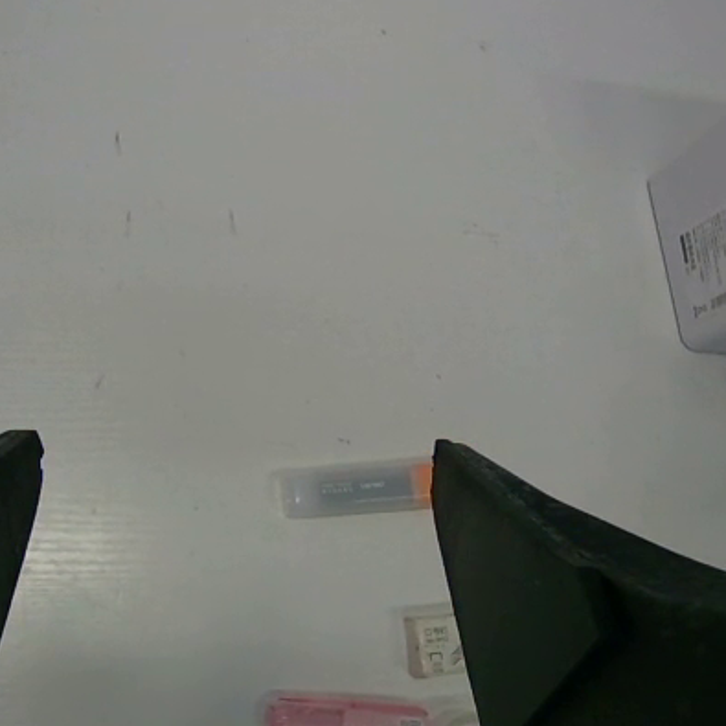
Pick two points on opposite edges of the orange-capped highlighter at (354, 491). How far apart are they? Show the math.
Real span: about 2.8 cm
Endpoints: (352, 464), (356, 514)
Span in pixels = sqrt((356 - 352)^2 + (514 - 464)^2) = 50 px
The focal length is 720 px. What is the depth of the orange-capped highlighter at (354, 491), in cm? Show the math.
Distance = focal length * real span / span in pixels = 720 * 2.8 / 50 = 40.3 cm
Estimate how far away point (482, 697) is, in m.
0.114
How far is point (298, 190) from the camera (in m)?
0.468
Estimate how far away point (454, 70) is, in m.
0.534
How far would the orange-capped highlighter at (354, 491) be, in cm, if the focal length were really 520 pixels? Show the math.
Distance = focal length * real span / span in pixels = 520 * 2.8 / 50 = 29.1 cm
